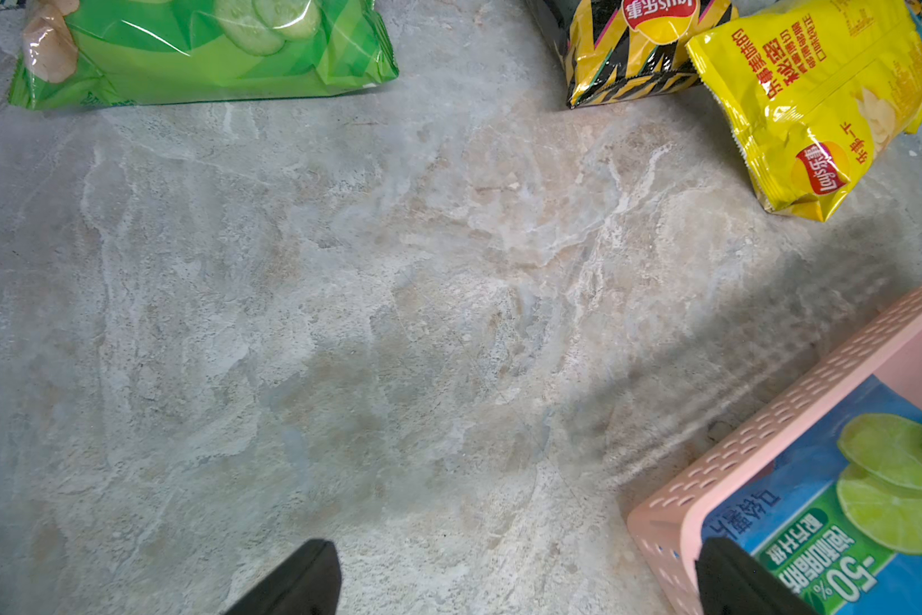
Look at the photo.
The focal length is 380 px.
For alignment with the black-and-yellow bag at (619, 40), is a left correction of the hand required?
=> no
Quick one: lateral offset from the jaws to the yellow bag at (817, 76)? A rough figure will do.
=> 23 centimeters to the right
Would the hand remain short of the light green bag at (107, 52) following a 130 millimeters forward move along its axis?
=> yes
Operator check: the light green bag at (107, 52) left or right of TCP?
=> left
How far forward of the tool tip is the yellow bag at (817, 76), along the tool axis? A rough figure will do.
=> 28 centimeters
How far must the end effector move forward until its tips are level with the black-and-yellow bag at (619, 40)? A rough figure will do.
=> 29 centimeters
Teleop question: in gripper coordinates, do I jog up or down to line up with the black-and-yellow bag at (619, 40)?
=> up
